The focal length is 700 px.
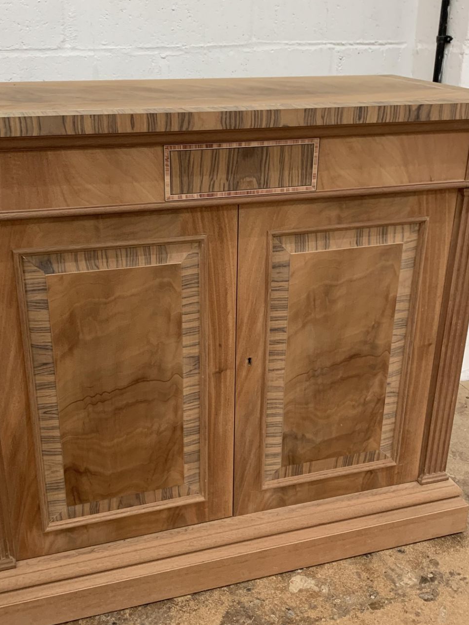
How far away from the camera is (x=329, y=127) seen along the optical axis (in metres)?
1.22

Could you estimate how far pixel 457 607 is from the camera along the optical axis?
139 cm

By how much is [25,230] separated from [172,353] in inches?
13.6

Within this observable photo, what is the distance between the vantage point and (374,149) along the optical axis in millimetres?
1274

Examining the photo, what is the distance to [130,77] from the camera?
1775mm

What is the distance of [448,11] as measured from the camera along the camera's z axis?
188 cm

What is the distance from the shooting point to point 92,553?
53.4 inches

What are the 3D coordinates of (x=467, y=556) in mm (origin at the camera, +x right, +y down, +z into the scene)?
(509, 535, 1536)

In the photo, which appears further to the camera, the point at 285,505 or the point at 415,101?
the point at 285,505

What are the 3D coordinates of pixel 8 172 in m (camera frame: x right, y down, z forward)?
(-0.35, -0.22, 1.08)

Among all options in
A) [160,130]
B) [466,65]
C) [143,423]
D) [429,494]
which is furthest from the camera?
[466,65]

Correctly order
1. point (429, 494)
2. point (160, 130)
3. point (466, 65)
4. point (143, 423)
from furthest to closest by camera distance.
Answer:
point (466, 65)
point (429, 494)
point (143, 423)
point (160, 130)

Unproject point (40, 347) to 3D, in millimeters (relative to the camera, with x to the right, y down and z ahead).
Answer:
(-335, 61, 1197)

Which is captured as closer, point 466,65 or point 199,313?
point 199,313

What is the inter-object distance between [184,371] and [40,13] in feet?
3.19

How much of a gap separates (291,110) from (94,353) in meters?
0.54

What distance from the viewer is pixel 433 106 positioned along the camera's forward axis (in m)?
1.24

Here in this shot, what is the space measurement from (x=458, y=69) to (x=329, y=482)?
1154 mm

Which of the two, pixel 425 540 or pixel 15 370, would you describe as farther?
pixel 425 540

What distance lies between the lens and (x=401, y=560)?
4.98ft

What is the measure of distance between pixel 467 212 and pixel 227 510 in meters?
0.77

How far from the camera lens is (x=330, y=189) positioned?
4.16 ft

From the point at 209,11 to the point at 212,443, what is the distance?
1.10 metres
